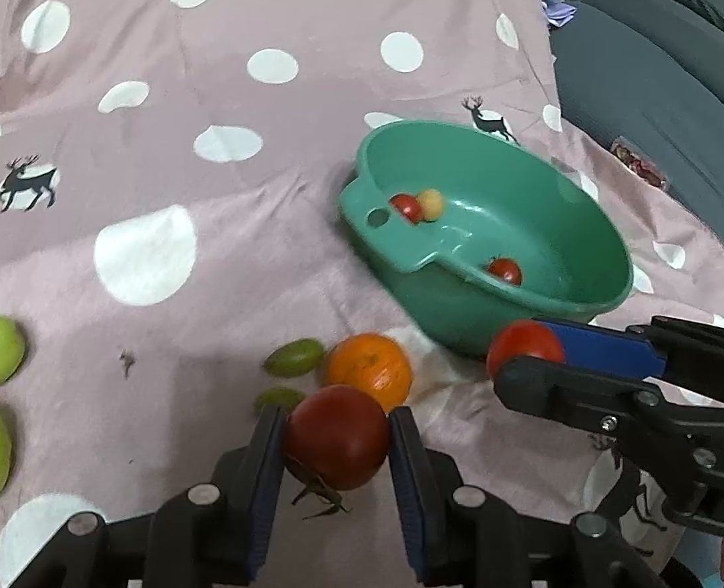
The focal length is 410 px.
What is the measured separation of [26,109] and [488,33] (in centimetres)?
68.1

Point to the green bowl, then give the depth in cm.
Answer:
(447, 317), 22.3 cm

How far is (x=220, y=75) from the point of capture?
0.45 metres

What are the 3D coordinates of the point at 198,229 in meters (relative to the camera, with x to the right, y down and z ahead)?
(-0.106, -0.043, 0.249)

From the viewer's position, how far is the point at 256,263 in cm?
25.4

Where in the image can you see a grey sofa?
(674, 80)

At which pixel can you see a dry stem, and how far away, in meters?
(127,362), 0.197 meters

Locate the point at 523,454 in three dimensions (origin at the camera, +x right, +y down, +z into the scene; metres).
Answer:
(0.081, 0.079, 0.182)

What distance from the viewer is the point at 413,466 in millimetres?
89

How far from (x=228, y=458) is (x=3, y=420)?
17.0 centimetres

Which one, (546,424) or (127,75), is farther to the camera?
(127,75)

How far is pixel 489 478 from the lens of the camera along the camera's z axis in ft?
0.56

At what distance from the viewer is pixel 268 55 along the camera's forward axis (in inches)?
18.92

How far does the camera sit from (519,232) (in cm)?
35.3

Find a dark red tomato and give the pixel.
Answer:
(334,447)

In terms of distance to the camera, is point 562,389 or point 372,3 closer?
point 562,389

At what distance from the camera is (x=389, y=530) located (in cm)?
16.7

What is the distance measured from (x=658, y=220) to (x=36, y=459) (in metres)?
0.81

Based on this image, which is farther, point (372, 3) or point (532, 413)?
point (372, 3)

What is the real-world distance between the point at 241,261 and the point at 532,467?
0.21m

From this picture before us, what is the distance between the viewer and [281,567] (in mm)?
147
